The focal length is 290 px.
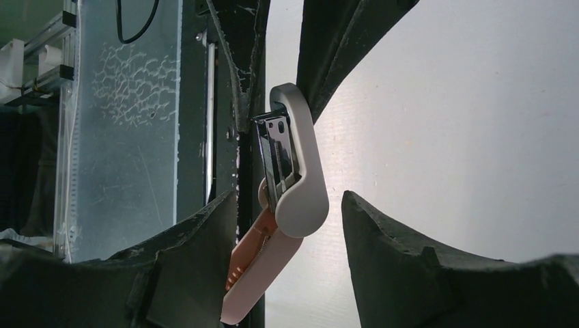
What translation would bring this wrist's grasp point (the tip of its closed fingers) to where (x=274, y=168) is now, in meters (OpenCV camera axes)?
(-0.006, -0.015, -0.023)

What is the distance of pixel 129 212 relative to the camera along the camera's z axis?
49.9 centimetres

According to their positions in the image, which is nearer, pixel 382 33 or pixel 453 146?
pixel 382 33

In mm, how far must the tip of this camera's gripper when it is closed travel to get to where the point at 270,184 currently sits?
22

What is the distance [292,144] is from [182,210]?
344 millimetres

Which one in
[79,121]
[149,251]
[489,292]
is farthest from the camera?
[79,121]

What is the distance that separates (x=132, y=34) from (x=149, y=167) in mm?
251

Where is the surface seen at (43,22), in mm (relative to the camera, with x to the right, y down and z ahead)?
(-626, -357, 731)

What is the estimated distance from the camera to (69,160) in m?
0.643

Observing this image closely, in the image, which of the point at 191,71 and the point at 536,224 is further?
the point at 191,71

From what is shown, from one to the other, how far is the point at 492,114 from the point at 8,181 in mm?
1188

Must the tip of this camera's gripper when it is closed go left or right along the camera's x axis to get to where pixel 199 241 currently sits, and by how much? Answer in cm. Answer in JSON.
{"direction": "left", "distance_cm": 2.6}

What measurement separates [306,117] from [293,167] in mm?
22

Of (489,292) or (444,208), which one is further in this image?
(444,208)

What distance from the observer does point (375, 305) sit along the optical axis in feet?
0.300

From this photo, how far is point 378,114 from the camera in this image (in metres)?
0.277

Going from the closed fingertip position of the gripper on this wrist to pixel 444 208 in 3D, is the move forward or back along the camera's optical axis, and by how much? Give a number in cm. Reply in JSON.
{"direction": "forward", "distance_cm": 9.4}

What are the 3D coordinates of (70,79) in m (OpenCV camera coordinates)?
(-0.500, -0.191, 0.655)

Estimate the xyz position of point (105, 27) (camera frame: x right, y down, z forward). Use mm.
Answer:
(-375, -275, 584)

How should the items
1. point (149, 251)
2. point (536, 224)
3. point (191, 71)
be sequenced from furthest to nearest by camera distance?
1. point (191, 71)
2. point (536, 224)
3. point (149, 251)

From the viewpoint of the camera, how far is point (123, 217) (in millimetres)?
509

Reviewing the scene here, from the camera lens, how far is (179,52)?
0.444m

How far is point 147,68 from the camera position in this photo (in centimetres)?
49.1

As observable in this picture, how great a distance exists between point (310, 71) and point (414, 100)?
0.605 feet

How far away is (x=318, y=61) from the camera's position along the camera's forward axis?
101 mm

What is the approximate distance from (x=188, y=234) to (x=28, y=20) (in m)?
1.061

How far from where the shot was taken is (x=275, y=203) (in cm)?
12.9
